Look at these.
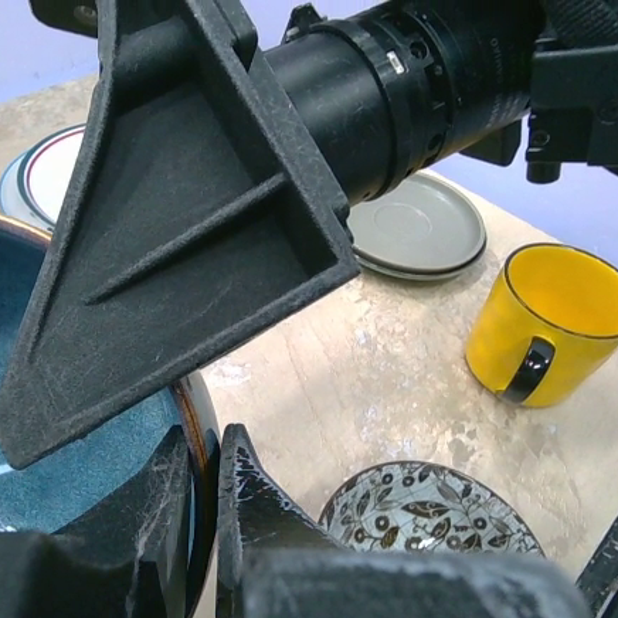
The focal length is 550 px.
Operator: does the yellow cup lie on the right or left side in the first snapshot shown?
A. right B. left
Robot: A
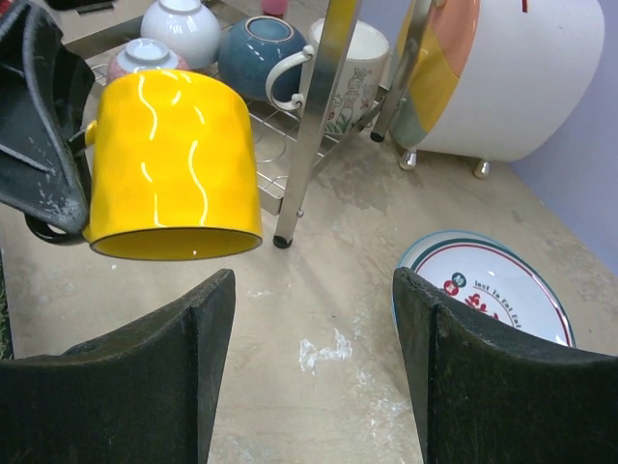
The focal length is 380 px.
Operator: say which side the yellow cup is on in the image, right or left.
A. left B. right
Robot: A
